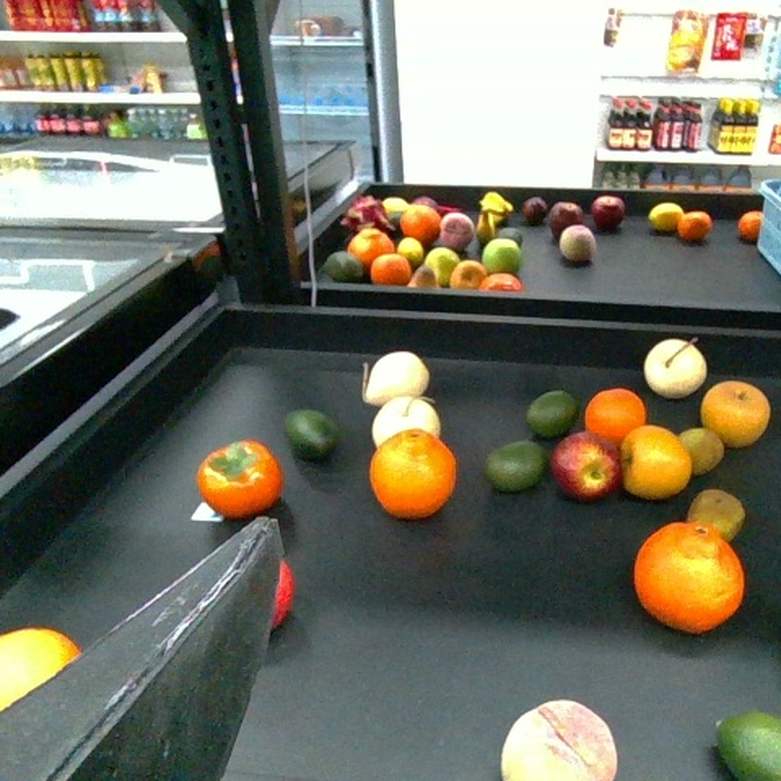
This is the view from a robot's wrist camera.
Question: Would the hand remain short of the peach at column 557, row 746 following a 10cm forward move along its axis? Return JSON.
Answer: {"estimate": true}

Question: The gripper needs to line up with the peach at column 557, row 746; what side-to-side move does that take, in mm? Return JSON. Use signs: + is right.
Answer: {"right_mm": 42}

